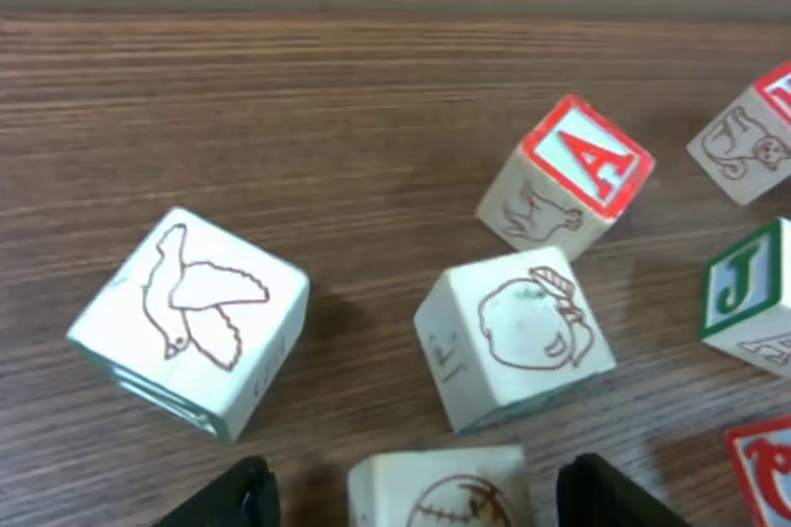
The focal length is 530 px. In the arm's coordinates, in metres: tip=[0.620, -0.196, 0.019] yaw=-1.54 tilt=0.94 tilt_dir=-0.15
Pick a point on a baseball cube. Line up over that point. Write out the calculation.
Baseball cube: at (441, 522)
Where the gripper would land: (420, 484)
Offset right in the picture ≈ 0.003 m
Offset up in the picture ≈ -0.006 m
Picture right, in the arm's axes = (cos(yaw), sin(yaw)) = (cos(-1.54), sin(-1.54)) = (0.031, -1.000)
Picture up, in the arm's axes = (-sin(yaw), cos(yaw)) = (1.000, 0.031)
Move = offset right * picture right + offset up * picture up = 0.003 * (0.031, -1.000) + (-0.006) * (1.000, 0.031) = (-0.006, -0.003) m
Goal = tip + move = (0.620, -0.196) + (-0.006, -0.003) = (0.614, -0.199) m
Length of the move = sqrt((-0.006)^2 + (-0.003)^2) = 0.007 m
Lined up already (within 0.02 m)? 0.007 < 0.02, so yes
